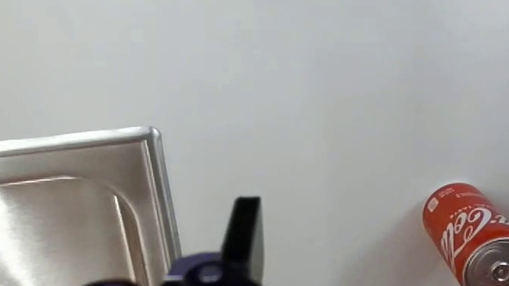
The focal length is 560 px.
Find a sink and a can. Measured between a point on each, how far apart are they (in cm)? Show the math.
Sink: pixel (65, 249), depth ~ 46.6 cm
Can: pixel (471, 227), depth ~ 39.9 cm
Offset across the image ~ 32.0 cm
Depth offset = 46.6 - 39.9 = 6.7 cm
Distance = sqrt(offset across the image**2 + depth offset**2) = sqrt(32.0**2 + 6.7**2) = 32.7 cm
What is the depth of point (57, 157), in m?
0.43
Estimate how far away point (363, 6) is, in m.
0.42
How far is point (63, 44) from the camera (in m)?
0.41
